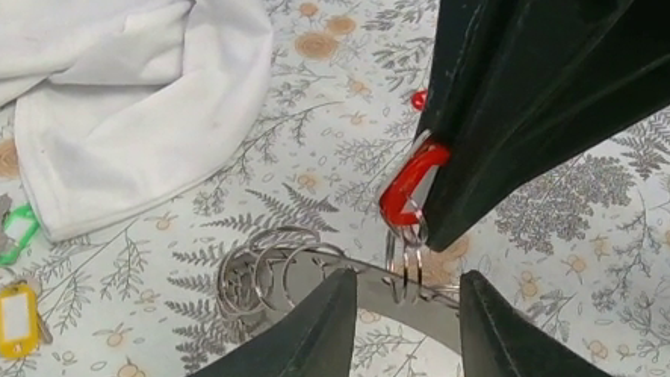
If the yellow tag located at (17, 317) slid straight away from the gripper, which way would it move across this image, left or right?
A. left B. right
A.
If the gripper slid straight sideways into the yellow tag located at (17, 317), which side of the yellow tag located at (17, 317), as the camera sees it, would not take the hit, left or right?
A. left B. right
A.
